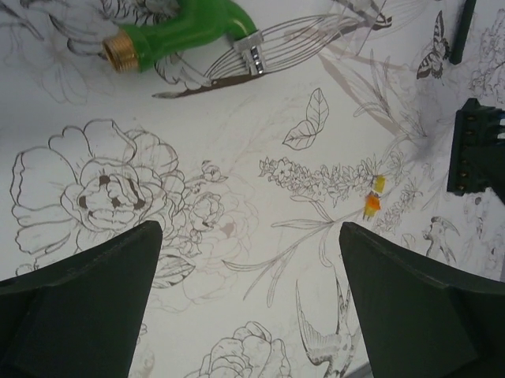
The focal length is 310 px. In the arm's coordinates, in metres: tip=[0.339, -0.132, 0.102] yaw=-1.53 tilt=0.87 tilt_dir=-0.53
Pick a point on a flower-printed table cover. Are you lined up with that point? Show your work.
Flower-printed table cover: pixel (249, 169)
Where the gripper would land if lowered straight down: (173, 194)
Error right in the image ~ 0.068 m
Error up in the image ~ 0.015 m
Image right, in the arm's axes = (cos(yaw), sin(yaw)) = (cos(-1.53), sin(-1.53)) = (0.041, -0.999)
Image up, in the arm's axes = (-sin(yaw), cos(yaw)) = (0.999, 0.041)
Move = error right * image right + error up * image up = 0.068 * (0.041, -0.999) + 0.015 * (0.999, 0.041) = (0.018, -0.067) m
Target = tip + move = (0.339, -0.132) + (0.018, -0.067) = (0.357, -0.199) m
Length of the move = sqrt(0.018**2 + (-0.067)**2) = 0.069 m
Lined up (within 0.02 m)? 0.069 >= 0.02, so no
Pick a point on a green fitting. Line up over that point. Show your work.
Green fitting: pixel (202, 21)
Where the gripper would land if lowered straight down: (173, 194)
Error right in the image ~ 0.017 m
Error up in the image ~ 0.117 m
Image right, in the arm's axes = (cos(yaw), sin(yaw)) = (cos(-1.53), sin(-1.53)) = (0.041, -0.999)
Image up, in the arm's axes = (-sin(yaw), cos(yaw)) = (0.999, 0.041)
Move = error right * image right + error up * image up = 0.017 * (0.041, -0.999) + 0.117 * (0.999, 0.041) = (0.118, -0.012) m
Target = tip + move = (0.339, -0.132) + (0.118, -0.012) = (0.457, -0.144) m
Length of the move = sqrt(0.118**2 + (-0.012)**2) = 0.119 m
Lined up to begin with (within 0.02 m)? 0.119 >= 0.02, so no
